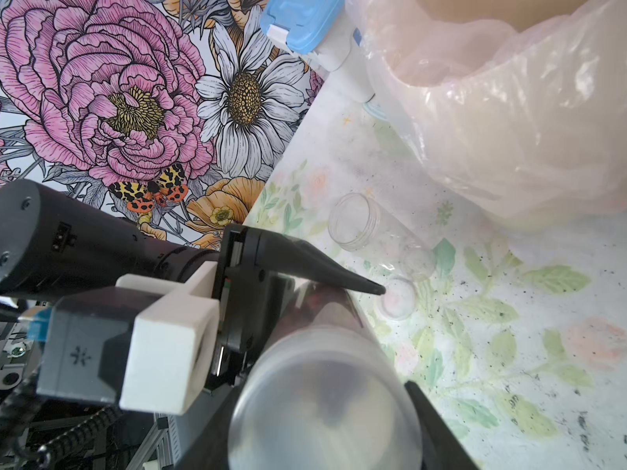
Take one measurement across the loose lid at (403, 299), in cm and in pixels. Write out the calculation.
Real size ≈ 5.0 cm
Edges: (382, 296), (416, 302)
Size in the image = sqrt((416 - 382)^2 + (302 - 296)^2) = 35 px
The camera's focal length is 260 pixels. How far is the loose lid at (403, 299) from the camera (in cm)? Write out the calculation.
Distance from the camera = focal length * real size / size in the image = 260 * 5.0 / 35 = 37.1 cm
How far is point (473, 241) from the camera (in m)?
0.341
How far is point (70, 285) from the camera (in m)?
0.136
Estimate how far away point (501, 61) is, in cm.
10.0
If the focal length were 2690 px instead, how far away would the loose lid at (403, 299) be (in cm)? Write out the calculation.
Distance from the camera = focal length * real size / size in the image = 2690 * 5.0 / 35 = 384.3 cm
